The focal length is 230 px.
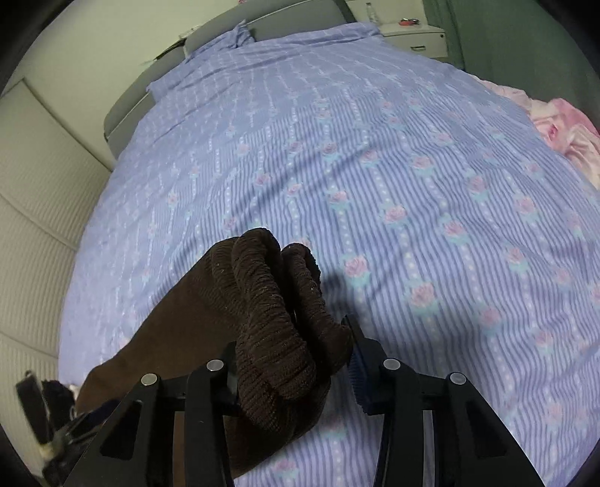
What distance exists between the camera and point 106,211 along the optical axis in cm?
66.0

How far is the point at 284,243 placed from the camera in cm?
23.5

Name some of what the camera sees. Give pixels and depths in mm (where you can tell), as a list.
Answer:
- white cupboard (38, 224)
- bedsheet (412, 187): 209 mm
- pink blanket (563, 127)
- pants (277, 306): 86 mm
- white nightstand (416, 38)

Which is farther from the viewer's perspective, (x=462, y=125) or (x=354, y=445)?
(x=462, y=125)

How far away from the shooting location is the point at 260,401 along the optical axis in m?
0.067

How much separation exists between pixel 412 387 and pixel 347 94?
438 millimetres

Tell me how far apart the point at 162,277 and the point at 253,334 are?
289 mm

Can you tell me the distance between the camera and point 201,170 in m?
0.388

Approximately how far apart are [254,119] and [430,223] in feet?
1.310

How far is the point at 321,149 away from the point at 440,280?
21.5 cm

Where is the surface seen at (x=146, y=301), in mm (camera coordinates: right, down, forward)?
(-238, 64, 296)

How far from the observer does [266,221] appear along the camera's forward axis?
25.9 centimetres

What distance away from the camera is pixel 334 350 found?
0.086 meters

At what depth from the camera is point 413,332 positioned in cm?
15.8

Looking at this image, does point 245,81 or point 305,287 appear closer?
point 305,287

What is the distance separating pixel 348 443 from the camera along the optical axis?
0.140 m

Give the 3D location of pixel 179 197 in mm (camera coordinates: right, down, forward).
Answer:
(-224, -113, 377)

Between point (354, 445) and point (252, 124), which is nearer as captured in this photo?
point (354, 445)
